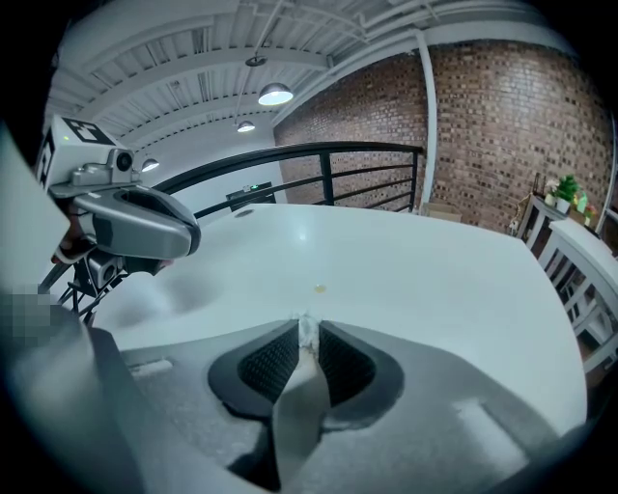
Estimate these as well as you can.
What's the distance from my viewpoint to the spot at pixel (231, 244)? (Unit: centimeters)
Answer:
26.8 cm.
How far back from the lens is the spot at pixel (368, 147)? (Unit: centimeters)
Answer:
96.9 cm.
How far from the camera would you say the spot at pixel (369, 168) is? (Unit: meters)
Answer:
1.092 m.
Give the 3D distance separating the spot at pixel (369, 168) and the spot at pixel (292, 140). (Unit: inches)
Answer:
146.7 in.
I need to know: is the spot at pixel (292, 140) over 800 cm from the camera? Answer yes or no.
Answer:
No.
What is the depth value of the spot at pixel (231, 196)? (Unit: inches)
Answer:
176.8 in.
